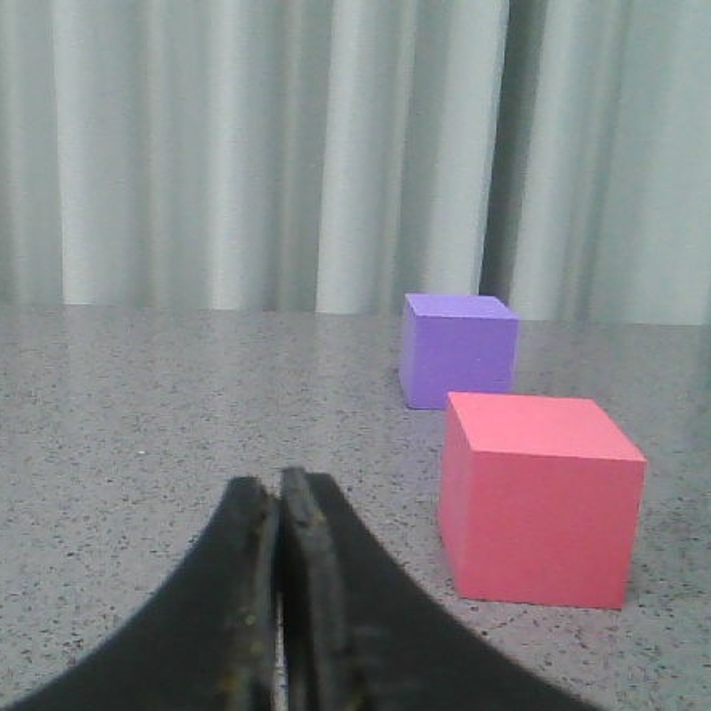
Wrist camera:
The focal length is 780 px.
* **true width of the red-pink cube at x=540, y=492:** 8 centimetres
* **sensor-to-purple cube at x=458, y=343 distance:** 47 centimetres
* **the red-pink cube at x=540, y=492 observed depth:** 28 centimetres
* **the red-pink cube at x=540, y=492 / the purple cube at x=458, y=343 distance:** 20 centimetres
